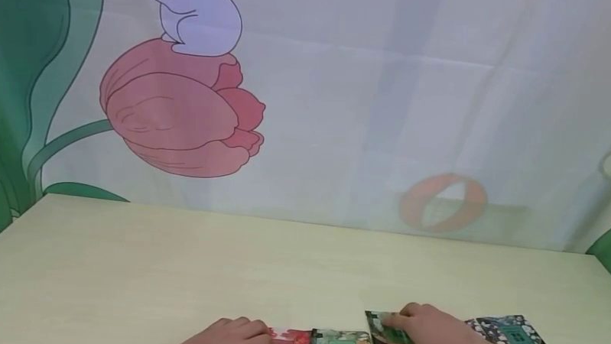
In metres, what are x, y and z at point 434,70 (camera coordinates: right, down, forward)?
(0.177, -0.152, 0.553)

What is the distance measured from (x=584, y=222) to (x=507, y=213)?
15.3cm

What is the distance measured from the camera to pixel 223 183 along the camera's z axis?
26.34 inches

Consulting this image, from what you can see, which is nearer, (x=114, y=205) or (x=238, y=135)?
(x=238, y=135)

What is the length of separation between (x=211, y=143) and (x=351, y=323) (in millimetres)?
362

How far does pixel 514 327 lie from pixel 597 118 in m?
0.358

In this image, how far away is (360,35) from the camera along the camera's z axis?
0.536m

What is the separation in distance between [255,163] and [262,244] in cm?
14.5

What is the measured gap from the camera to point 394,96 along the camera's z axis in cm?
57.4

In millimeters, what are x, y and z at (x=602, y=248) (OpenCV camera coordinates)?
(557, 159, 706)

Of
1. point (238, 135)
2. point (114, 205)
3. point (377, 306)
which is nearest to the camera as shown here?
point (377, 306)

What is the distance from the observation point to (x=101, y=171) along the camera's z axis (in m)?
0.676

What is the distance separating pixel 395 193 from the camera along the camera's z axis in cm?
65.3

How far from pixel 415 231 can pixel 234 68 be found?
418mm

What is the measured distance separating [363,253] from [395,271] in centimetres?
6.3

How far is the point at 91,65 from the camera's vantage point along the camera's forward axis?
570 millimetres

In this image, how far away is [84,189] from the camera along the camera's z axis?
2.303 ft

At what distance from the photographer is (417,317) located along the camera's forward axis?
44.0 centimetres

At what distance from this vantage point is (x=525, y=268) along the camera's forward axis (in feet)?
2.152

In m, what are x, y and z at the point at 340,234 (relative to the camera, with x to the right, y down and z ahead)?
(0.061, 0.121, 0.683)

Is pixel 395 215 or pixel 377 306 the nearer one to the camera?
pixel 377 306

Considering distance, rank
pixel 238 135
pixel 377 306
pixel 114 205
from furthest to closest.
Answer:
pixel 114 205 → pixel 238 135 → pixel 377 306
